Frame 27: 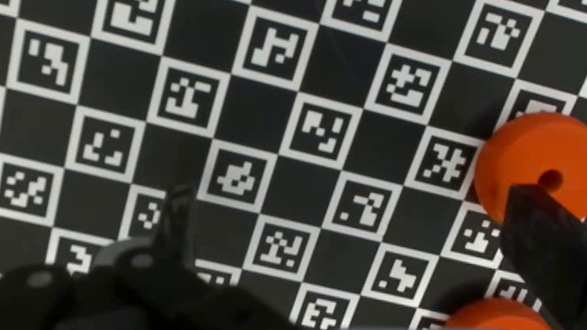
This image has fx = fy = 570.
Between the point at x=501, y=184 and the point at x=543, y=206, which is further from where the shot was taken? point at x=501, y=184
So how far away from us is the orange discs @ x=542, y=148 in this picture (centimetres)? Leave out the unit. 16.9
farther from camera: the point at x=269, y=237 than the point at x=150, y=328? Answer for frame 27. Yes
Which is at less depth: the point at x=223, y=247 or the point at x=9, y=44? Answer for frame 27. point at x=9, y=44
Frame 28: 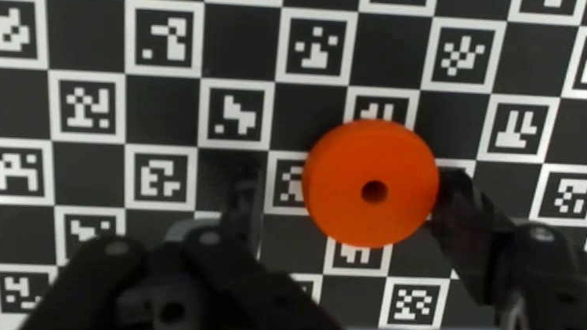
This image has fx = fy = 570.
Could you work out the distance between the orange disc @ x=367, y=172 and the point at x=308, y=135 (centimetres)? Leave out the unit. 1.9
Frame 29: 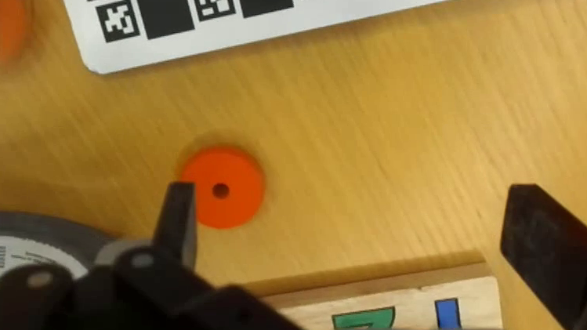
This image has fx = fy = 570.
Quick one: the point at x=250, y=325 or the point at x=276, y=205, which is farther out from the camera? point at x=276, y=205
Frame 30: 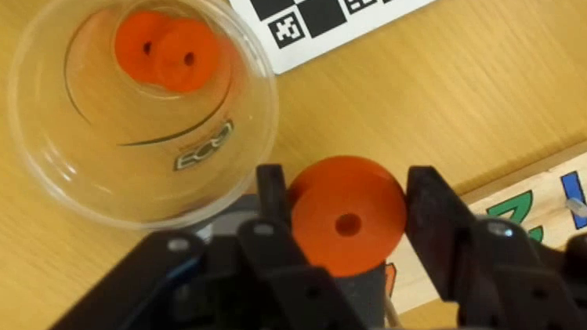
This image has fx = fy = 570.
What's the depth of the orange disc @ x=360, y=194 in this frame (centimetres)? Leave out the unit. 16.9
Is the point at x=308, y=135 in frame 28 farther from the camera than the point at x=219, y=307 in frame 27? Yes
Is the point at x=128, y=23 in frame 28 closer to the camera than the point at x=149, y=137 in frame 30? Yes
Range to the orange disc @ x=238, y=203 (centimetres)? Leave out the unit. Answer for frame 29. 25.1
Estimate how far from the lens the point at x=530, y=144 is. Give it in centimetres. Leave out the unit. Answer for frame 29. 25.3
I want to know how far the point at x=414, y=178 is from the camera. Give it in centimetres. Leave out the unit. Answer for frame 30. 16.4
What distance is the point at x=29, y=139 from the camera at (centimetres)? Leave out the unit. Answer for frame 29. 24.9
